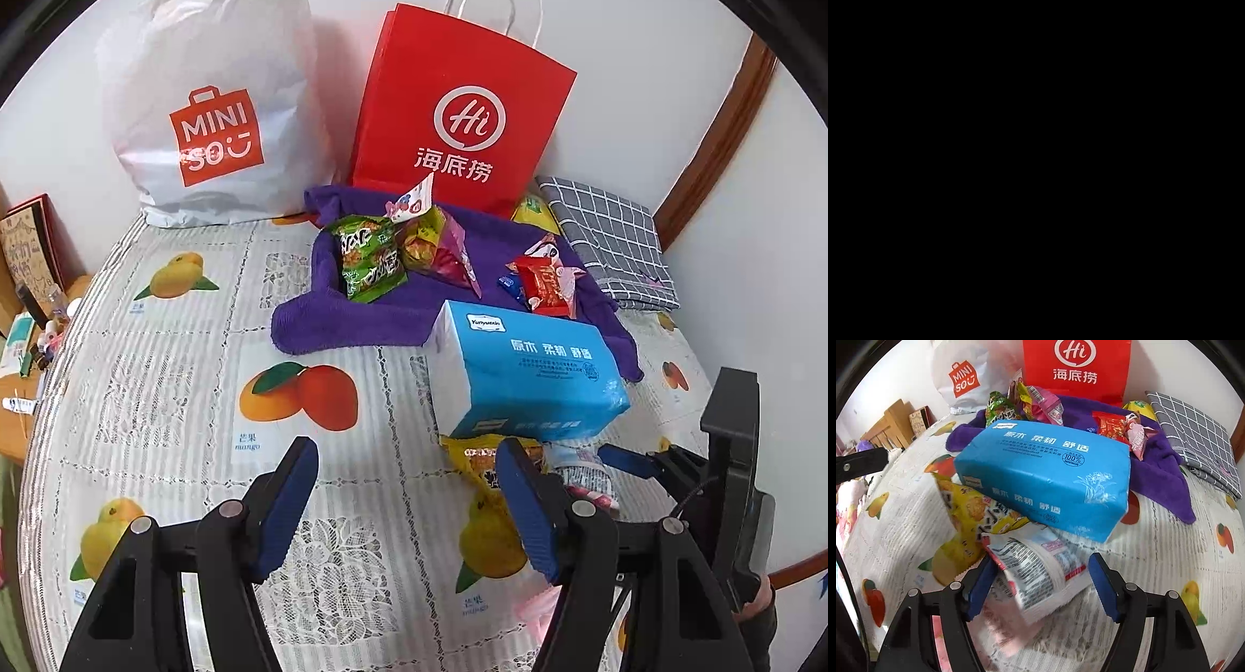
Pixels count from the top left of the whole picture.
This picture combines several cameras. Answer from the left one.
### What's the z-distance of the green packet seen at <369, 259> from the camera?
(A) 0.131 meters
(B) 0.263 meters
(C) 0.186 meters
B

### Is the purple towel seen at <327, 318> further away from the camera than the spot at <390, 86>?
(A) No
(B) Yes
A

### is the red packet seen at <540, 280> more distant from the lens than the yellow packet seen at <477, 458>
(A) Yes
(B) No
A

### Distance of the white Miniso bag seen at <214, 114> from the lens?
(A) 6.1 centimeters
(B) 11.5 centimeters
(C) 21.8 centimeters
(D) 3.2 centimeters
C

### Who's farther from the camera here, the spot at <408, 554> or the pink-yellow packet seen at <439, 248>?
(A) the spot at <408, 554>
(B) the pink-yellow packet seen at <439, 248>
B

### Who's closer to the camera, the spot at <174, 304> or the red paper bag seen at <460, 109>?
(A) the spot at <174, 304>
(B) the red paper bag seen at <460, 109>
A

